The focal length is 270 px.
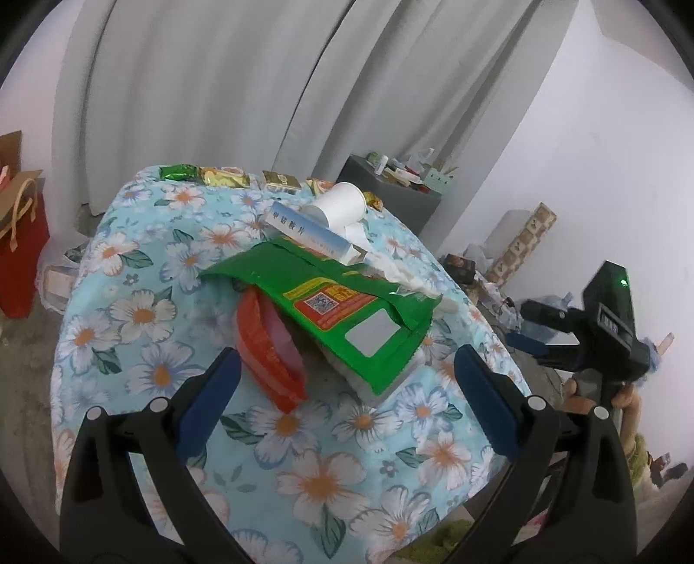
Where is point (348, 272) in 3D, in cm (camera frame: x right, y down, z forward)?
(0.1, -0.3, 24.4)

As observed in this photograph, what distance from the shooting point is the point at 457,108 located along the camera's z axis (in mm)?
1391

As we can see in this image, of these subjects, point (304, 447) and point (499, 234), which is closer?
point (304, 447)

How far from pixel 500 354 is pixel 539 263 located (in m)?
1.680

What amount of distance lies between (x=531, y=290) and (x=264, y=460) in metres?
2.055

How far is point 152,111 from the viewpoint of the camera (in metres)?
0.639

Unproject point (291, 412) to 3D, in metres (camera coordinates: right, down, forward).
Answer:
(-0.044, 0.106, 0.186)

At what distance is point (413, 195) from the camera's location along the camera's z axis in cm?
136.6

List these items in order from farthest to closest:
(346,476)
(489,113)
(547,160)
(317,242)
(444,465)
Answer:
(547,160), (489,113), (317,242), (444,465), (346,476)

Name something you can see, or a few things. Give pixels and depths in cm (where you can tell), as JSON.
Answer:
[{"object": "red paper bag", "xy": [22, 247]}, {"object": "torn green wrapper", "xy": [338, 304], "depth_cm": 17.2}, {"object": "white paper cup", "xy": [343, 204], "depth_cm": 39.0}, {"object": "grey cabinet", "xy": [391, 195], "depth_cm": 129.0}, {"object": "blue flowered cloth", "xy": [143, 347], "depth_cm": 16.2}]

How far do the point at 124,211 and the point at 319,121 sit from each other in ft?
3.226

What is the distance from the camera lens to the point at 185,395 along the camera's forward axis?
2.83 inches

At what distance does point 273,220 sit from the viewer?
12.88 inches

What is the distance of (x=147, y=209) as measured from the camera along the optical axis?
0.272 metres

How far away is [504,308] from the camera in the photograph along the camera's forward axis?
5.073ft

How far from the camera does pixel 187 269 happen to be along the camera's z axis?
24.0 centimetres

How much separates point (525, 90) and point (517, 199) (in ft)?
2.901

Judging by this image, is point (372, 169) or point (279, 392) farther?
point (372, 169)
